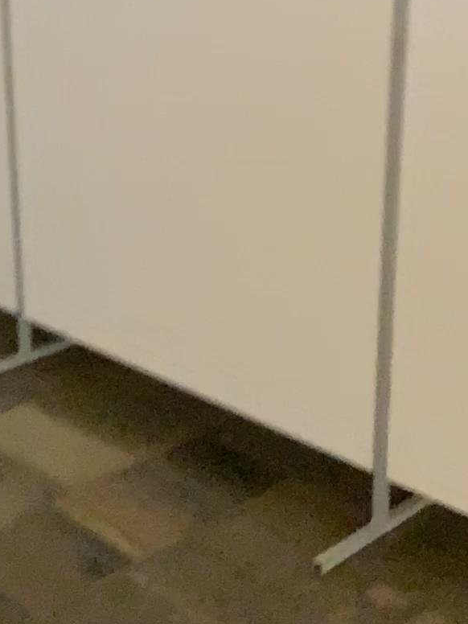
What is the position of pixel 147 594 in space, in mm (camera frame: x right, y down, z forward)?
(-173, 559, 2605)

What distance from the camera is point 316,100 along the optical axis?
2.59 m

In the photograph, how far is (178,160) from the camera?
2.91 metres

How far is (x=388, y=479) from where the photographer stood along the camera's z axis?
9.01 feet

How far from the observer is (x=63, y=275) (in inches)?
132

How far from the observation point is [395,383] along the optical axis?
265 cm

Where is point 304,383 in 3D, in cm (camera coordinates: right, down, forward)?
(15, 15, 284)

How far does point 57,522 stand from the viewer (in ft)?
9.33

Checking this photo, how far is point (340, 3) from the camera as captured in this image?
248cm

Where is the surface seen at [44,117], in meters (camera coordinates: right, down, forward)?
(-0.48, -0.49, 3.22)

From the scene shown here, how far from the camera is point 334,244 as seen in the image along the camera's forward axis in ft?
8.72

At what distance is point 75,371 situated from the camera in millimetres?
3517
